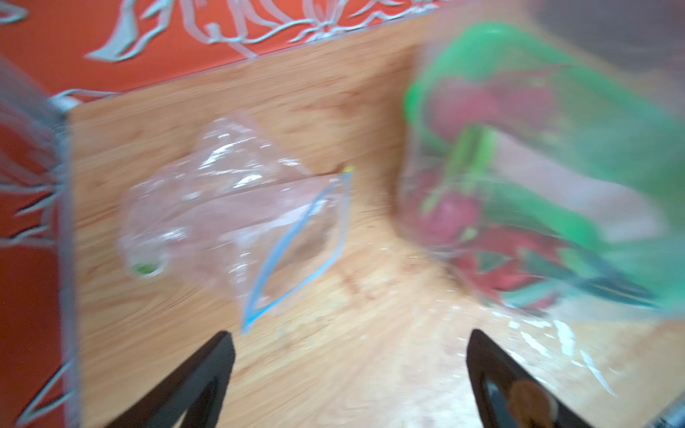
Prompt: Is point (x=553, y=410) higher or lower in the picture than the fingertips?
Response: lower

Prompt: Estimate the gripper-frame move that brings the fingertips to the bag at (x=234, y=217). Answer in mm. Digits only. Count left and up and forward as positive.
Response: 163, -82, 242

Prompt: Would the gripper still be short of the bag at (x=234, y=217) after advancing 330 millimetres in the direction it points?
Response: nope

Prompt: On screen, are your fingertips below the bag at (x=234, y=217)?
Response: yep

